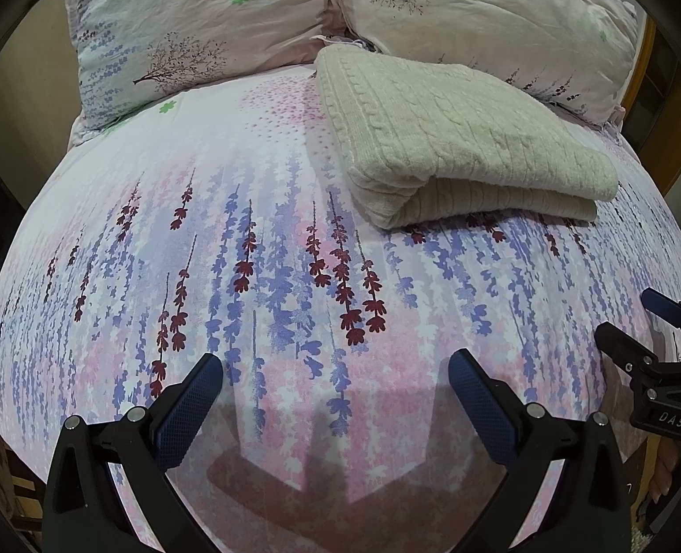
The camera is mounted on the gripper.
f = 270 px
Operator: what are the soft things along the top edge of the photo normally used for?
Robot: they're pillows, normally used for resting your head on while you sleep.
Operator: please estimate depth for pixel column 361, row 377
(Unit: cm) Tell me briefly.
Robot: Looks like 10.8 cm.
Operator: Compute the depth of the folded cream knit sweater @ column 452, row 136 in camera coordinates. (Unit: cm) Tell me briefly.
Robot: 10.6 cm from the camera.
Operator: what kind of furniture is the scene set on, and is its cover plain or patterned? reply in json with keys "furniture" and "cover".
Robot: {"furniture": "bed", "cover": "patterned"}
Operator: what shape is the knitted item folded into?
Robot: it's folded into a roughly rectangular bundle.
